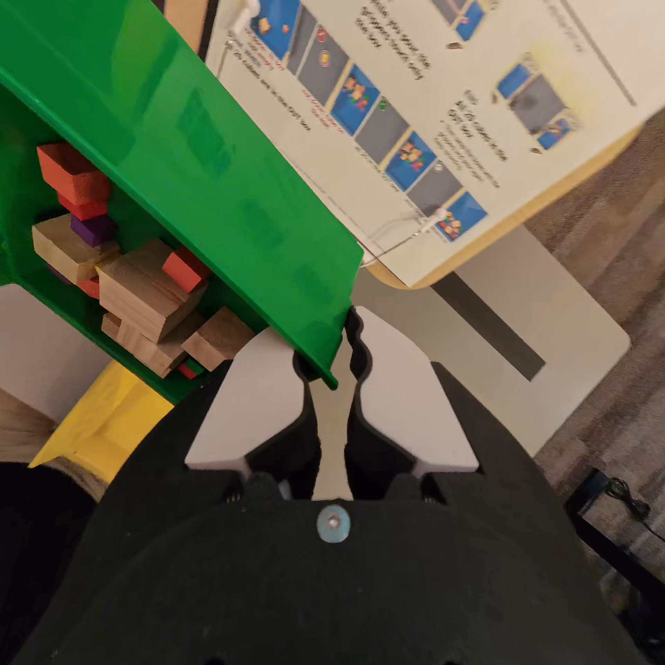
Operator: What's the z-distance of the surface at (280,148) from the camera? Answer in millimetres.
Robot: 268 millimetres
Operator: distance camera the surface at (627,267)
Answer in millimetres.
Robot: 1284 millimetres
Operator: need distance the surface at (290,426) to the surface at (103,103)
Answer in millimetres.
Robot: 105 millimetres
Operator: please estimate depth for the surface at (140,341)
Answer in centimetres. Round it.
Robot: 18 centimetres
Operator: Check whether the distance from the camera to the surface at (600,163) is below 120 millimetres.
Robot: no
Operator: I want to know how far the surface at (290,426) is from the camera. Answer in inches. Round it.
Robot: 3 inches
